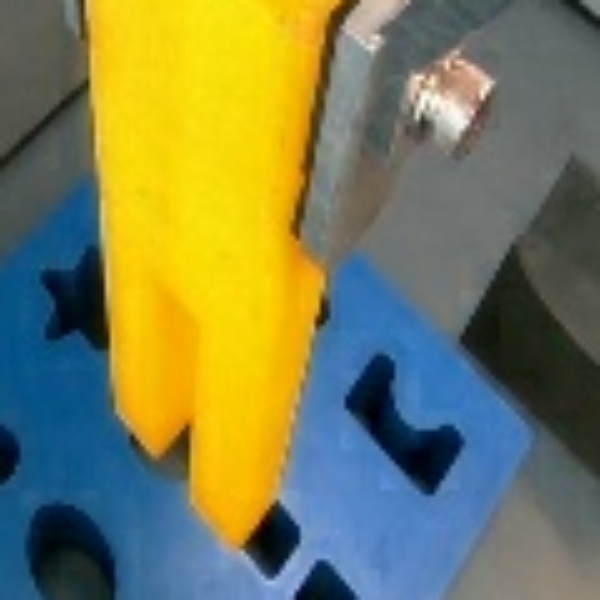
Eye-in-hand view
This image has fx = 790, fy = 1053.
<question>Based on this photo, what's the distance between the surface at x=597, y=97 and the surface at x=412, y=497?
A: 20.5 in
B: 11.6 in
C: 36.2 in</question>
<answer>B</answer>
<question>depth of the surface at x=367, y=162
A: 4.9 in
B: 3.0 in</question>
<answer>A</answer>
<question>Quick one: the surface at x=92, y=487 or the surface at x=107, y=47, which is farther out from the camera?
A: the surface at x=107, y=47
B: the surface at x=92, y=487</question>
<answer>B</answer>
<question>closer one? the surface at x=597, y=97 / the surface at x=597, y=502
A: the surface at x=597, y=97
B: the surface at x=597, y=502</question>
<answer>B</answer>
<question>Estimate depth: the surface at x=412, y=497.
A: 7.6 in
B: 14.3 in
C: 26.9 in</question>
<answer>B</answer>
<question>Tell me how far into the scene the surface at x=57, y=587 sits, measured from the camera.
A: 14.2 in
B: 7.2 in</question>
<answer>A</answer>
<question>The surface at x=57, y=587 to the surface at x=597, y=502, how far?
A: 21.5 in
B: 10.9 in</question>
<answer>B</answer>
